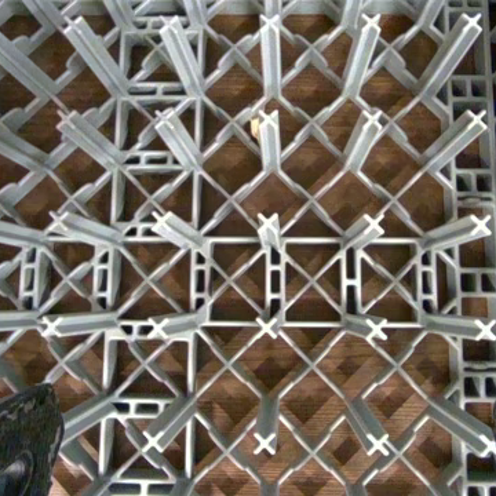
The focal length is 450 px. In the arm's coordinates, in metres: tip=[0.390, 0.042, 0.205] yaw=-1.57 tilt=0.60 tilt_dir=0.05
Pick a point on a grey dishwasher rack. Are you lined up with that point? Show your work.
Grey dishwasher rack: at (267, 262)
Spot straight below the gripper: (287, 344)
Gap right in the image: about -0.014 m
Gap up in the image: about 0.053 m
Image right, in the arm's axes = (cos(yaw), sin(yaw)) = (cos(-1.57), sin(-1.57)) = (0.001, -1.000)
Image up, in the arm's axes = (-sin(yaw), cos(yaw)) = (1.000, 0.001)
Move = gap right * image right + gap up * image up = -0.014 * (0.001, -1.000) + 0.053 * (1.000, 0.001) = (0.053, 0.014) m
Target = tip + move = (0.390, 0.042) + (0.053, 0.014) = (0.443, 0.056) m
Distance to move = sqrt(0.053^2 + 0.014^2) = 0.055 m
Lined up (within 0.02 m)? 0.055 >= 0.02, so no
